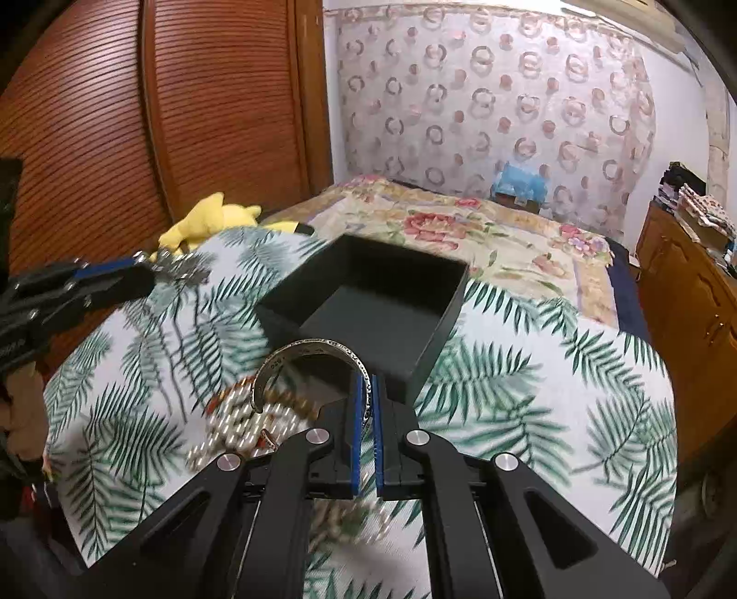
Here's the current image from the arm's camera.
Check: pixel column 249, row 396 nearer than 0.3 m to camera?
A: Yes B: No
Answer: A
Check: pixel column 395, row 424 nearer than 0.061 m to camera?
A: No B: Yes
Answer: A
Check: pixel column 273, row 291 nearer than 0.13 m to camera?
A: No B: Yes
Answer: A
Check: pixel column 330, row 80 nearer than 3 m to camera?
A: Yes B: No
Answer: A
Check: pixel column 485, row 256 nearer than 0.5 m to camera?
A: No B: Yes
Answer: A
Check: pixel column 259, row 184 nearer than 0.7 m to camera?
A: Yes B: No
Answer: B
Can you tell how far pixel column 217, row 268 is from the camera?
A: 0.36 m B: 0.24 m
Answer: A
